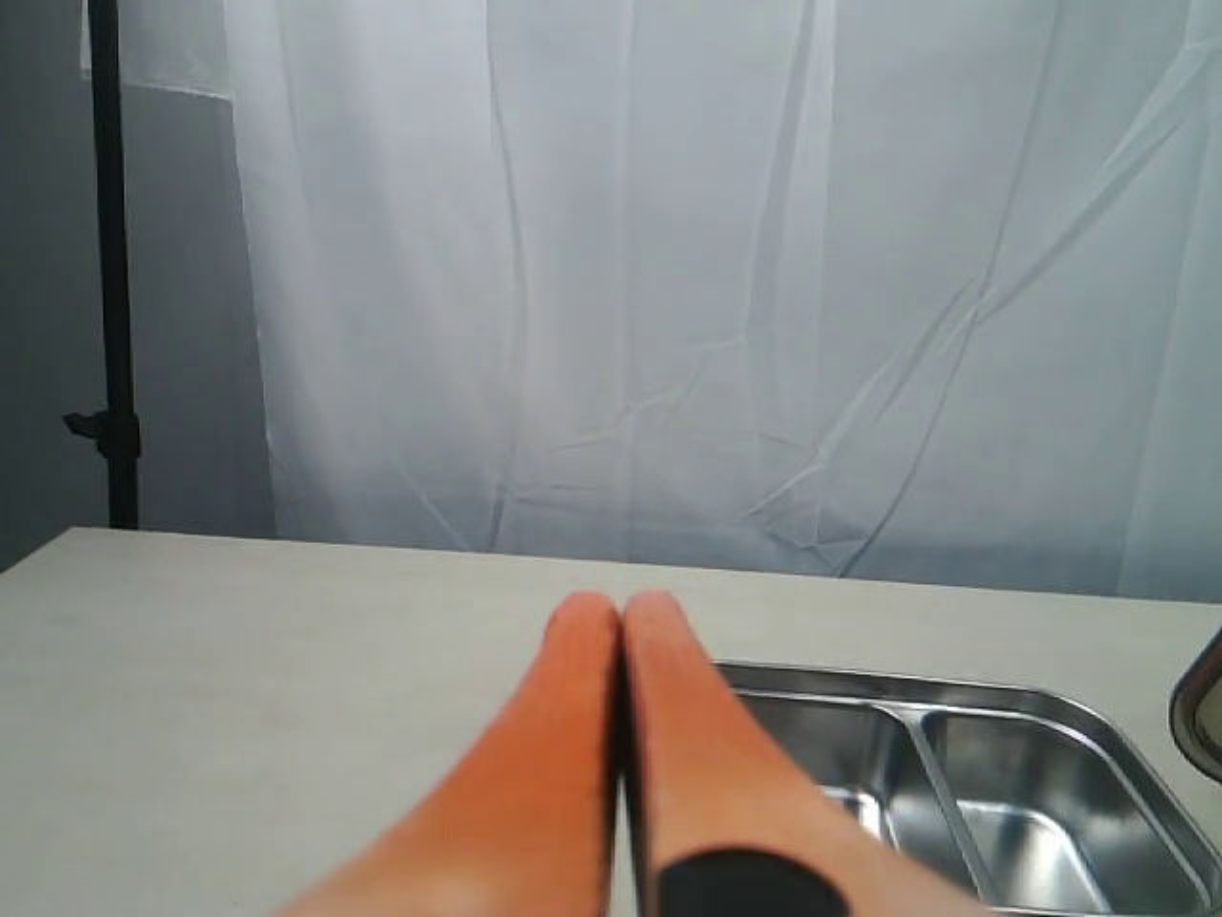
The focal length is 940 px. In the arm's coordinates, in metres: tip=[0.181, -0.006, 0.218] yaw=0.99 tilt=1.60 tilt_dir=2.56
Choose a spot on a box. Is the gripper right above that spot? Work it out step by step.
Box: at (993, 709)
Spot straight below the gripper: below the image
Error right in the image ≈ 0.200 m
Error up in the image ≈ 0.280 m
Image right, in the arm's axes = (cos(yaw), sin(yaw)) = (cos(0.99), sin(0.99)) = (0.549, 0.836)
Image up, in the arm's axes = (-sin(yaw), cos(yaw)) = (-0.836, 0.549)
Move = error right × image right + error up × image up = 0.200 × (0.549, 0.836) + 0.280 × (-0.836, 0.549) = (-0.124, 0.321) m
Goal = tip + move = (0.181, -0.006) + (-0.124, 0.321) = (0.057, 0.315) m
Distance to move = √((-0.124)² + 0.321²) = 0.344 m
Lined up (within 0.02 m)? 0.344 ≥ 0.02, so no
